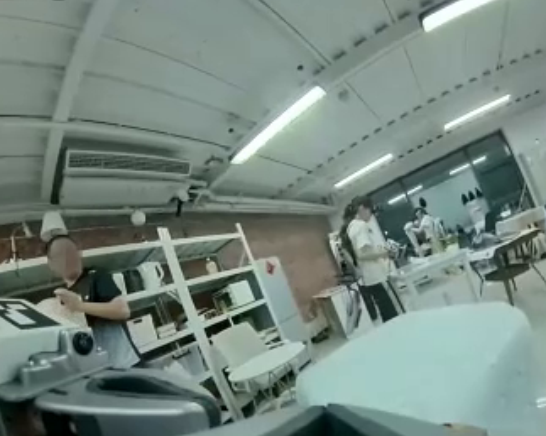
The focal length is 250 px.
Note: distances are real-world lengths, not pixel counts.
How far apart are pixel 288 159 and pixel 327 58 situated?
6.266 ft

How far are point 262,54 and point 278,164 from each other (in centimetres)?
210.4

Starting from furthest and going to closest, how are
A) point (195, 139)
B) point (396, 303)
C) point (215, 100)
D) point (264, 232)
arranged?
point (264, 232)
point (195, 139)
point (215, 100)
point (396, 303)

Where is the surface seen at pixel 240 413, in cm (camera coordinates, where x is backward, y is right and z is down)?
(-190.6, -37.0, 174.2)

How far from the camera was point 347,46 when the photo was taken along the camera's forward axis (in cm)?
227.5

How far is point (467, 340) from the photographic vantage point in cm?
42.7

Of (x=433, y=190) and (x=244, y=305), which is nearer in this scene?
(x=244, y=305)

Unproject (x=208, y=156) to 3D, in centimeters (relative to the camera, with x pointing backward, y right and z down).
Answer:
(-329.3, -80.7, -78.0)

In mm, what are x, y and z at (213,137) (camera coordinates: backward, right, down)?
(-3023, -688, -931)

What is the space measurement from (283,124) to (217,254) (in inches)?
78.28

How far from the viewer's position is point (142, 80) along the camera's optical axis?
1976mm

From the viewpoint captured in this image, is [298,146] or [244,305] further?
[298,146]

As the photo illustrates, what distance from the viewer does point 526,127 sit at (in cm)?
335.0

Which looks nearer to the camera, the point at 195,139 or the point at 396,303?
the point at 396,303

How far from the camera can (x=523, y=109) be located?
3.394m

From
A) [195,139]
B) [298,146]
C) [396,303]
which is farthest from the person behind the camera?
[298,146]

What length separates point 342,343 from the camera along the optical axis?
10.765 feet

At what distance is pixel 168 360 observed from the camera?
6.006 ft

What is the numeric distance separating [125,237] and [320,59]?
2759 mm

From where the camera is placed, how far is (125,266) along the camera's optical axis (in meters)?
2.467

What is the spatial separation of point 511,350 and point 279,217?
15.936ft

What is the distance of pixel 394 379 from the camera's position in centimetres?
43.6

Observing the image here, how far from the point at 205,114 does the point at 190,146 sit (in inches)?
14.89
